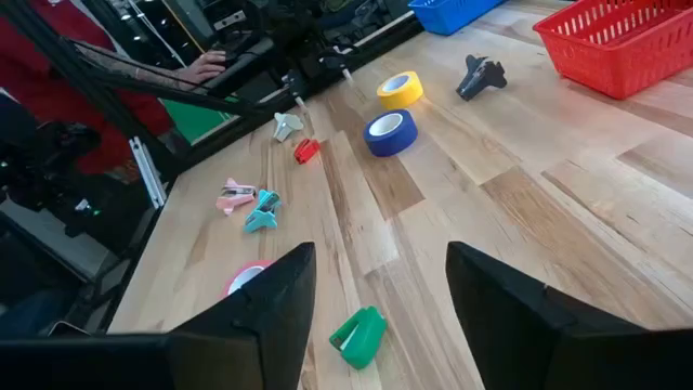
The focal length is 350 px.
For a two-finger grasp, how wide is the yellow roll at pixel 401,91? ~2.3 in
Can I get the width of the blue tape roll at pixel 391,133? ~2.3 in
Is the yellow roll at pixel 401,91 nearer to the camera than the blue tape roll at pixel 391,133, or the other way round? the blue tape roll
